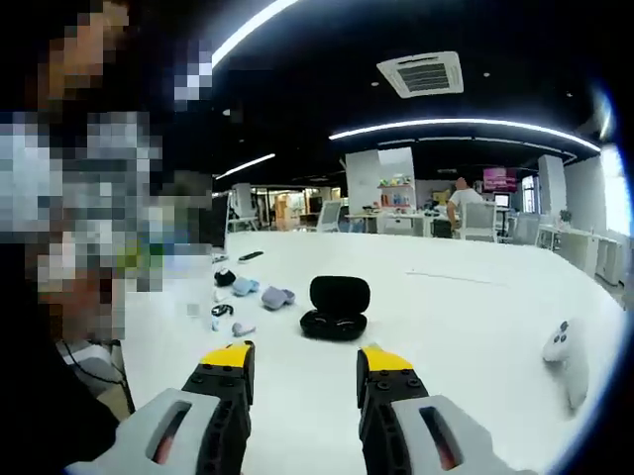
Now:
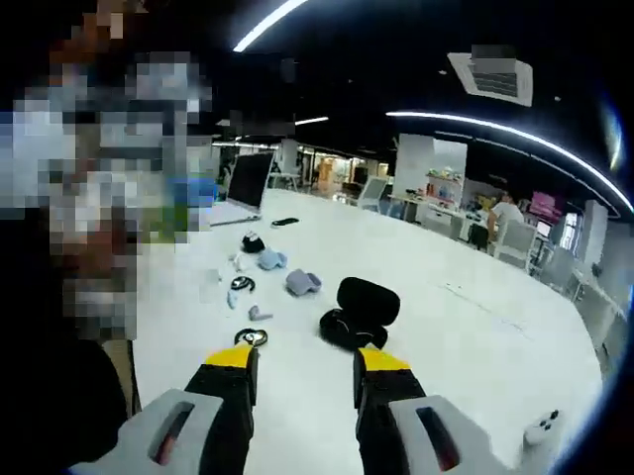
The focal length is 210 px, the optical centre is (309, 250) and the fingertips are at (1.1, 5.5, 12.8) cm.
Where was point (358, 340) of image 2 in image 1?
[340, 330]
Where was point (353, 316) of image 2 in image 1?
[328, 309]
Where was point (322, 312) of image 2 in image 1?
[300, 315]
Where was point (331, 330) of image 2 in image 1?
[312, 326]
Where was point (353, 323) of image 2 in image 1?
[330, 315]
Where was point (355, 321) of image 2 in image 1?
[331, 312]
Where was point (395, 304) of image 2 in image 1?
[365, 289]
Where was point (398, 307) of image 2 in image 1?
[368, 290]
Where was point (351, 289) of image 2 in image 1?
[320, 286]
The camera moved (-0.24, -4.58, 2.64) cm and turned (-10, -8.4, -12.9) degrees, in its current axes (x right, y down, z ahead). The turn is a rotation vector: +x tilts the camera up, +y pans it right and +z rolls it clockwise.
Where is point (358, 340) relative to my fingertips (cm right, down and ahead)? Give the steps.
In image 1: (340, 330)
Lens distortion: too large to triangulate
Estimated depth ≈ 23.8 cm
Right of the camera ≈ 6.1 cm
Down from the camera ≈ 11.3 cm
Offset = (right, down, depth) − fingertips = (6.1, 11.3, 23.8) − (1.1, 5.5, 12.8) = (5.0, 5.8, 11.0) cm
Between the fingers? no
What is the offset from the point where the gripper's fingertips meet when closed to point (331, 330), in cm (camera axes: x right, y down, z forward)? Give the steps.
In image 1: (312, 326)
Lens distortion: small
With the camera's turn undone = (312, 326) rotated by (10, 8.4, 12.9) degrees = (330, 289)
Parallax in y = 289 − 330 = -41 px
Pixels from centre = 289 − 250 = 39 px
Depth = (focal length × move down − pixels from centre × move ahead) / parallax = (210 × (-4.58) − 39 × 2.64) / (-41) = (-961.8 − 102.96) / (-41) = -1064.76 / (-41) = 26.0 cm
Right of the camera ≈ 2.9 cm
Down from the camera ≈ 10.4 cm
Offset = (right, down, depth) − fingertips = (2.9, 10.4, 26.0) − (1.1, 5.5, 12.8) = (1.8, 4.9, 13.2) cm
Between the fingers? no
